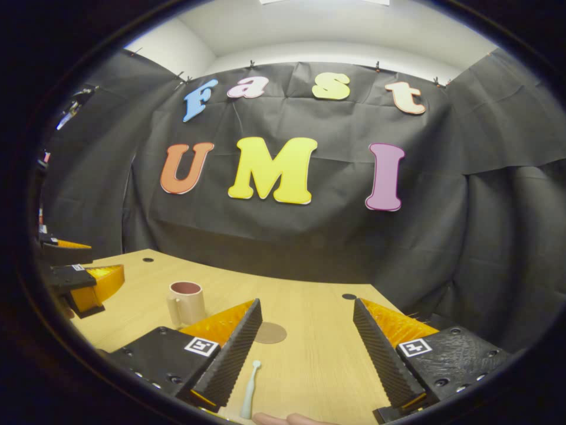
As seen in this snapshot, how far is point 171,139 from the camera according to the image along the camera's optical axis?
95.4cm

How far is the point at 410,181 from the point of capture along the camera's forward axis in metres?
0.616

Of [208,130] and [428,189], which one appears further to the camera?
[208,130]

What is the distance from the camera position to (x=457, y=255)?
51.3cm

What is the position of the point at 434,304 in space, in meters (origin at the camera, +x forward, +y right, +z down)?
(0.554, 0.675, 0.485)

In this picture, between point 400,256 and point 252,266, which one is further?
point 252,266

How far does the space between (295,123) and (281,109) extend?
0.132m

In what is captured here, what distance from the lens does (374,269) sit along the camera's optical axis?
691 mm

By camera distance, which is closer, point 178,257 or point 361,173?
point 361,173

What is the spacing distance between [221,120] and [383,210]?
0.953 m

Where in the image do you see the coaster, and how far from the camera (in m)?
(270,333), 0.355 m

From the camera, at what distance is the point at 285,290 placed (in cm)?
63.7

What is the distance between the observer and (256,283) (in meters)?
0.684

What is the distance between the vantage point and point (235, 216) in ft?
2.669

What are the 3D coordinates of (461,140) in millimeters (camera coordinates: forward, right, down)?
(505, 787, -391)

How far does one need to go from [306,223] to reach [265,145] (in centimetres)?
43.9

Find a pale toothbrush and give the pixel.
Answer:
(250, 390)

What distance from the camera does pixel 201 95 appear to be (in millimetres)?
941

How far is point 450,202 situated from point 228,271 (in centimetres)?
102.4
